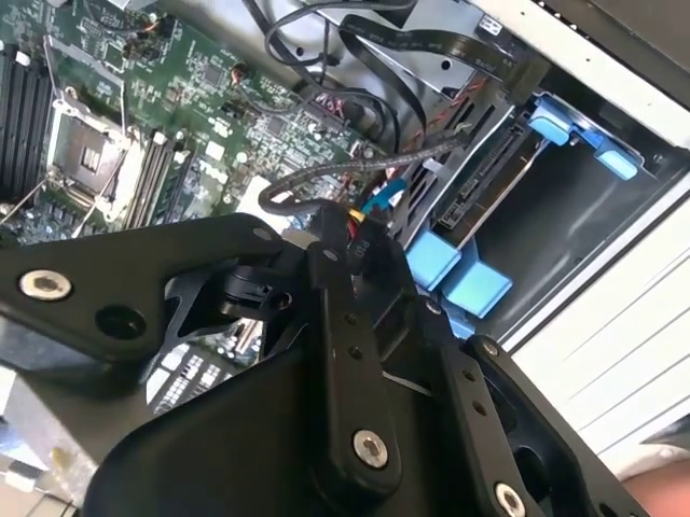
[request] checking depth order, the spot at (68,96) or the disk at (490,172) nearer the camera?
[reply] the disk at (490,172)
[request] Depth check: is the spot at (534,193) in front of the spot at (66,318) from the camera's point of view?
[reply] no
[request] Tell me how far into the scene the spot at (107,208) sits, measured from the camera. A rough figure will do. Say it as you would aloud.
[reply] thirty-nine centimetres
[request] What's the z-distance of the spot at (100,345) from the camera? A rough figure will do. Say it as you would aloud.
[reply] six centimetres
